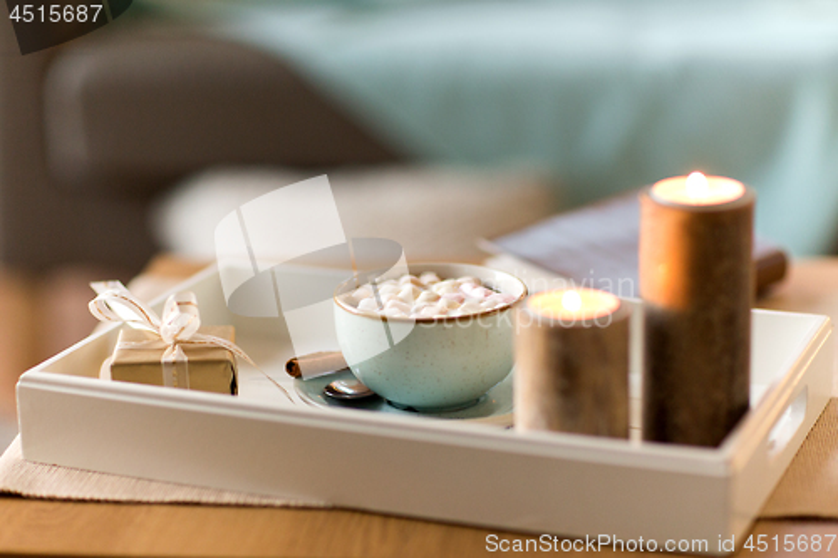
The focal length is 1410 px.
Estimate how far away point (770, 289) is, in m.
1.199
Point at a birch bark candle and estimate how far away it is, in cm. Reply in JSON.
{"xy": [694, 307], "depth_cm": 74.3}
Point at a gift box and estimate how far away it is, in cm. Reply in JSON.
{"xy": [176, 369], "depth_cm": 85.6}
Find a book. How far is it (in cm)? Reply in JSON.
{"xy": [605, 248], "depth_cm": 119.0}
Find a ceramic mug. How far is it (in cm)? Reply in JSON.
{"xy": [431, 346], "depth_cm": 85.0}
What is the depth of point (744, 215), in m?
0.735
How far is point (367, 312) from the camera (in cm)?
86.1
